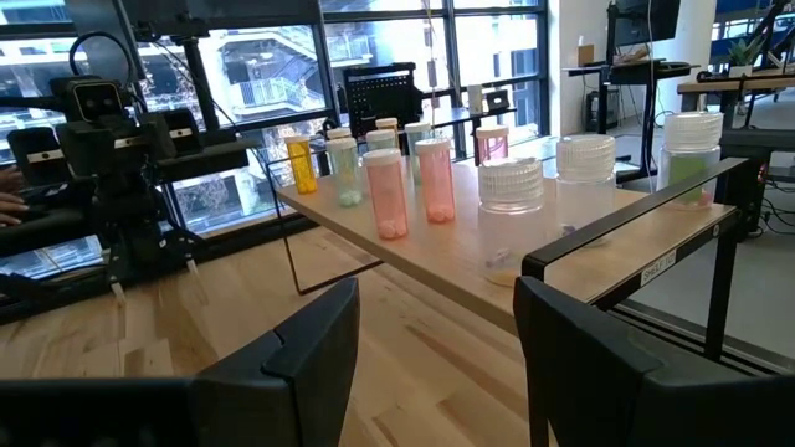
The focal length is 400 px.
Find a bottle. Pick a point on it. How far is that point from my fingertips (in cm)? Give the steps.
Where the fingertips would meet: at (444, 292), depth ≈ 10.9 cm
Bottle: at (435, 149), depth ≈ 28.9 cm
Ahead = object depth − fingertip depth = 28.9 − 10.9 = 18.0 cm
Right of the fingertips ≈ 1.1 cm
Down from the fingertips ≈ -7.2 cm
Total distance = √(ahead² + right² + down²) = √(18.0² + 1.1² + (-7.2)²) = 19.4 cm
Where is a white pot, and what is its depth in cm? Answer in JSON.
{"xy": [738, 70], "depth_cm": 234.2}
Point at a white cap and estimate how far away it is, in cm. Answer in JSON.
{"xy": [490, 130], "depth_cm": 31.8}
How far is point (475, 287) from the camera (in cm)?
21.2
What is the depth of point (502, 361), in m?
0.372
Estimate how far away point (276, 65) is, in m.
3.507
